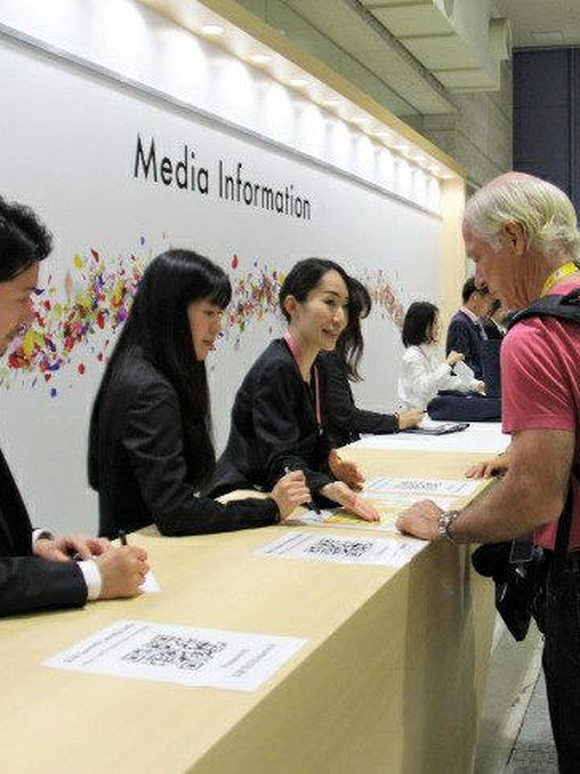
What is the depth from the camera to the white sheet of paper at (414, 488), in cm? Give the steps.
Opposite edges: (363, 485), (476, 489)
Actual size parallel to the image plane ≈ 30.7 cm
Size in pixels = √((476 − 363)² + (489 − 485)²) = 113 px
Focal length ≈ 890 px
Depth = focal length × actual size ÷ size in pixels = 890 × 30.7 ÷ 113 = 241.8 cm
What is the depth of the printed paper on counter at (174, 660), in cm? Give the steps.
Opposite edges: (45, 665), (305, 642)
Actual size parallel to the image plane ≈ 35.5 cm
Size in pixels = √((305 − 45)² + (665 − 642)²) = 261 px
Depth = focal length × actual size ÷ size in pixels = 890 × 35.5 ÷ 261 = 121.1 cm
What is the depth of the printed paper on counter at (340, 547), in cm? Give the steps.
Opposite edges: (269, 543), (417, 554)
Actual size parallel to the image plane ≈ 29.5 cm
Size in pixels = √((417 − 269)² + (554 − 543)²) = 148 px
Depth = focal length × actual size ÷ size in pixels = 890 × 29.5 ÷ 148 = 177.4 cm
